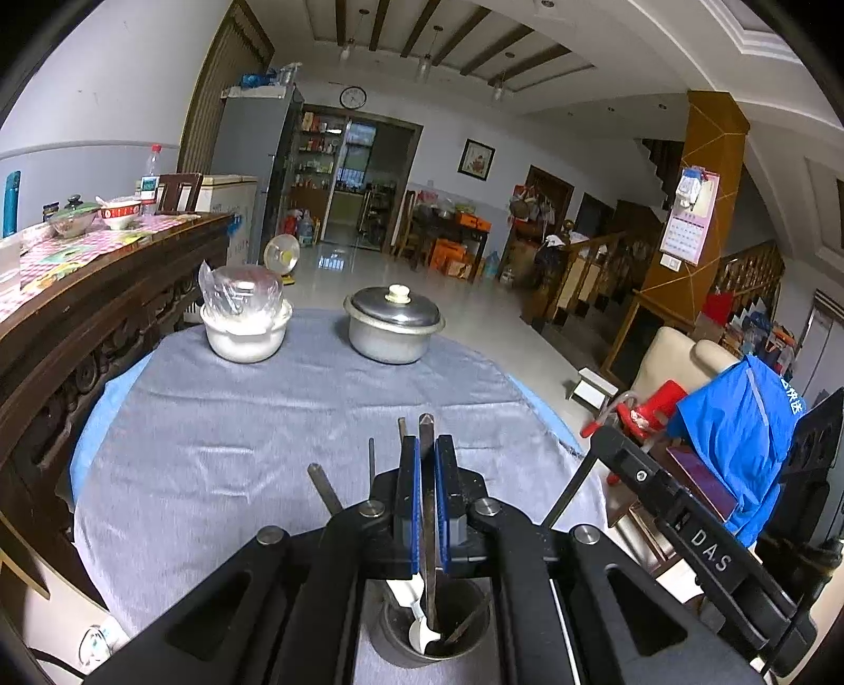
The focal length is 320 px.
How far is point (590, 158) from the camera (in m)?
4.229
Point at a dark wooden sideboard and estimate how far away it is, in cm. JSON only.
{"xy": [151, 291], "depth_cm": 45.7}
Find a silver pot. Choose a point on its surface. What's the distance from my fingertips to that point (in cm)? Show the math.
Where the fingertips would meet: at (420, 446), depth ≈ 13.1 cm
Silver pot: at (394, 322), depth ≈ 61.3 cm
Ahead = object depth - fingertip depth = 61.3 - 13.1 = 48.2 cm
Right of the fingertips ≈ -5.1 cm
Down from the fingertips ≈ -11.0 cm
Straight-line distance = √(ahead² + right² + down²) = √(48.2² + (-5.1)² + (-11.0)²) = 49.7 cm
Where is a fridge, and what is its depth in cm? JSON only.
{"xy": [259, 127], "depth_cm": 197.1}
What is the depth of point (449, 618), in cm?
20.2
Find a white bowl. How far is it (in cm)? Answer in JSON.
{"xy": [236, 348], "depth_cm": 49.9}
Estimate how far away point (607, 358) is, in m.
2.191
